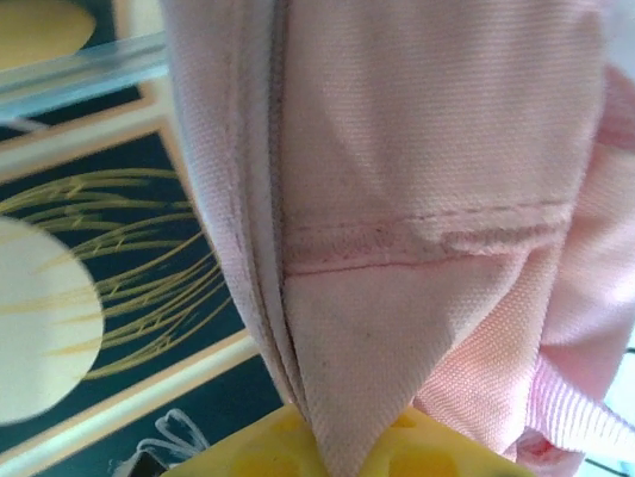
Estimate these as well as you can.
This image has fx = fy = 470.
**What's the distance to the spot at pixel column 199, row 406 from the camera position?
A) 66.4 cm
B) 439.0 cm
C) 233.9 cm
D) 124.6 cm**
A) 66.4 cm

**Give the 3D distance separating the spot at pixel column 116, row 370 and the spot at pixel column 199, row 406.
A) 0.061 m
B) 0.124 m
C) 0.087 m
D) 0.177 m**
B) 0.124 m

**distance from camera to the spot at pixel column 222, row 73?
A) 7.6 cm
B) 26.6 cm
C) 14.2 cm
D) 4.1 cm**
A) 7.6 cm

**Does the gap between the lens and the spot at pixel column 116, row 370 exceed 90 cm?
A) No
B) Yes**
A) No

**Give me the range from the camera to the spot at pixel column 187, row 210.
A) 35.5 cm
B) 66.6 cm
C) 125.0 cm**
B) 66.6 cm

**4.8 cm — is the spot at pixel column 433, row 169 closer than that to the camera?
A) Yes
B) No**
B) No

